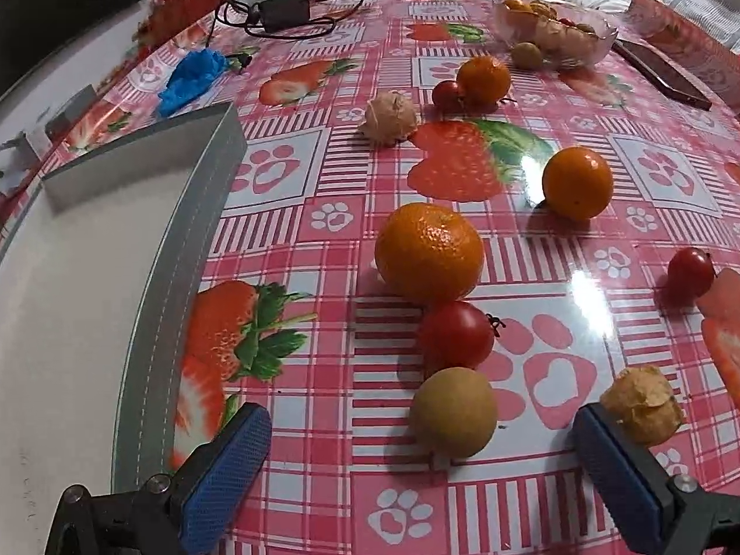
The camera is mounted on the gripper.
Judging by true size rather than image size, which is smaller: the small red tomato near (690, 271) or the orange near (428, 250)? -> small red tomato
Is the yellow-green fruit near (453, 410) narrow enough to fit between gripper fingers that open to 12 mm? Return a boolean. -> False
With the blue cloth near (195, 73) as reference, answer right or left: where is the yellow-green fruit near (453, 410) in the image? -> right
